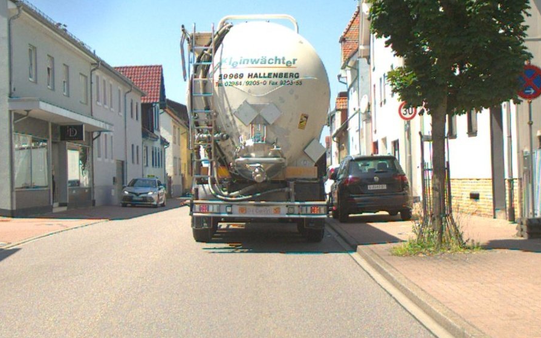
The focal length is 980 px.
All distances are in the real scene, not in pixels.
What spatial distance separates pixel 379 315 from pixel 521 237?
311 inches

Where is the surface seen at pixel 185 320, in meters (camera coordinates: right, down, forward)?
(-0.79, 1.35, 9.13)

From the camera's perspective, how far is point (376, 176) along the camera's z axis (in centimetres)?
2426

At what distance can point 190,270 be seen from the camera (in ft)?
44.1

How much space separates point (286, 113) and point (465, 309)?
7294 millimetres

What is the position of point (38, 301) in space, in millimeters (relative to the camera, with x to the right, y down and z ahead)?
(-2568, 1400, 10759)

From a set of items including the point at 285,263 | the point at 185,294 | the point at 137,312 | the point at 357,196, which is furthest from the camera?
the point at 357,196

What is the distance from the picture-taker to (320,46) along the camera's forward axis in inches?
655

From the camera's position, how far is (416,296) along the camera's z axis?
10.7 meters

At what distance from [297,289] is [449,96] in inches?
214

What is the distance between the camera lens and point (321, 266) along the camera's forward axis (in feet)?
45.8

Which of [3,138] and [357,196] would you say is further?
[3,138]

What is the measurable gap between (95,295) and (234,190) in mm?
6008

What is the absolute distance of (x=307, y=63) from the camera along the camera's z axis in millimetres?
16289

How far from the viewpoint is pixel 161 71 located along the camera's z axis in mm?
74625

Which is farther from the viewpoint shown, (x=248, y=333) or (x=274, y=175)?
(x=274, y=175)

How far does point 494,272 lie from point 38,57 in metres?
26.8

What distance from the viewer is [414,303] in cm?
1042

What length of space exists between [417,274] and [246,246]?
5.93 m

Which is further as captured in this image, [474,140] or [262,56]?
[474,140]

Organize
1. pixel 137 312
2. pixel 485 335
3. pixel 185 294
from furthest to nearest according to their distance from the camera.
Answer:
1. pixel 185 294
2. pixel 137 312
3. pixel 485 335

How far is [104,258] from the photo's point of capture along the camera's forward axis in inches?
618

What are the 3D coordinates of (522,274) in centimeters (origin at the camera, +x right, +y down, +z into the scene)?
(291, 117, 1145)
